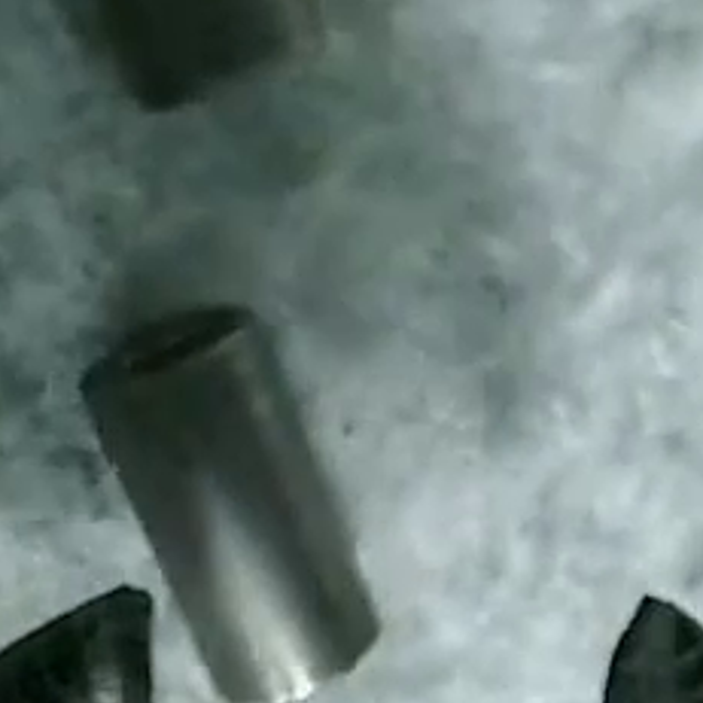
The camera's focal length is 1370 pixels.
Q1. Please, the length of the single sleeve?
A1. 0.039 meters

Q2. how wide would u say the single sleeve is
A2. 0.018 meters

